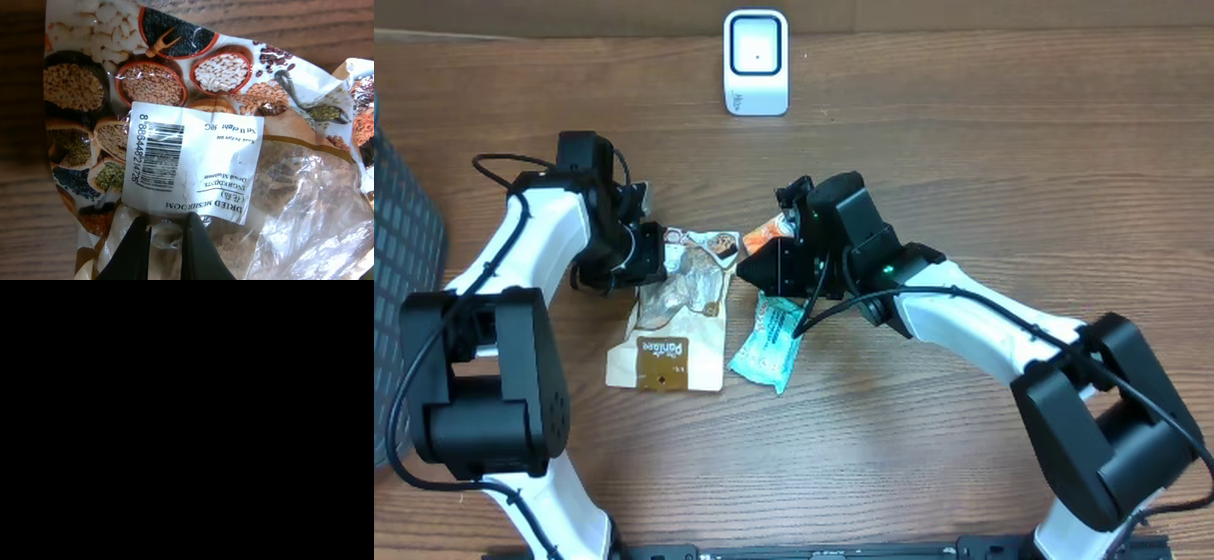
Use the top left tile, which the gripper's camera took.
<question>Would the barcode at (159, 152) go between two walls 2.6cm apart? Return a boolean.</question>
<answer>True</answer>
<question>Please tell me how long the barcode at (159, 152) is. Roughly is fine.</question>
<answer>2cm</answer>
